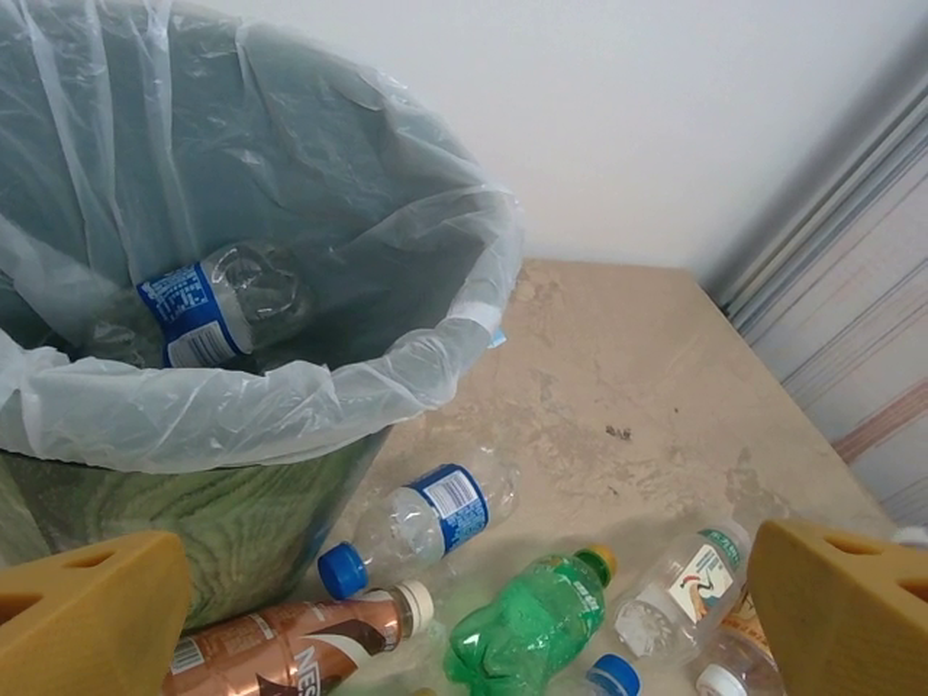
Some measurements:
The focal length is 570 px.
Would an arrow drawn from the gripper pointing toward the brown bottle near (300, 648) aim to the left or right? Left
On a mirror-reversed display of this view, which side of the brown bottle near (300, 648) would the white-labelled bottle near (440, 511) show up on, right or left? Left
